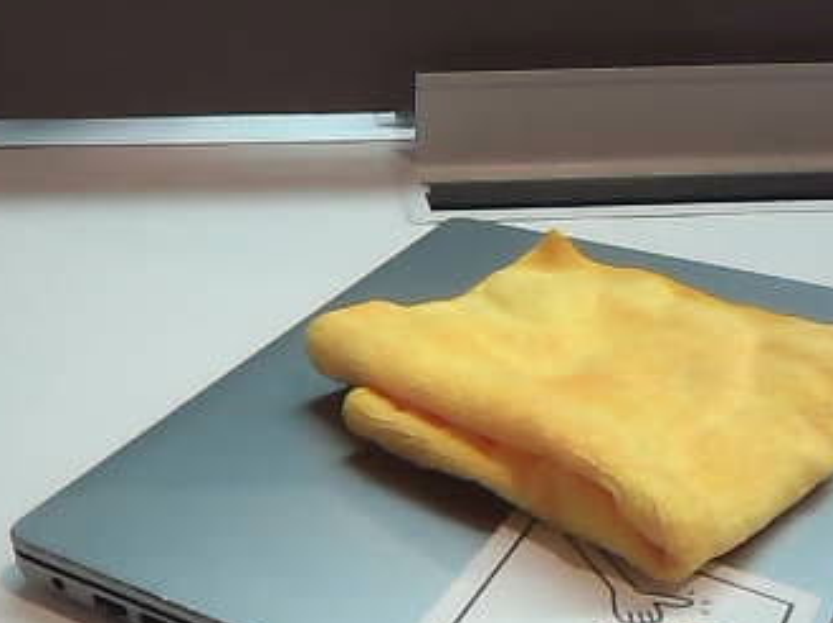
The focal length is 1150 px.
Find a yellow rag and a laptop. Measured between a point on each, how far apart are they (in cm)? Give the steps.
Yellow rag: at (646, 411), depth ~ 37.4 cm
Laptop: at (358, 581), depth ~ 33.4 cm
Difference in the image plane ~ 10.8 cm
Depth difference = 37.4 - 33.4 = 4.0 cm
Total distance = sqrt(difference in the image plane**2 + depth difference**2) = sqrt(10.8**2 + 4.0**2) = 11.5 cm
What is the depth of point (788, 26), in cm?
74.8
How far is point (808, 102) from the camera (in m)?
0.738
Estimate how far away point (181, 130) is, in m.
0.798
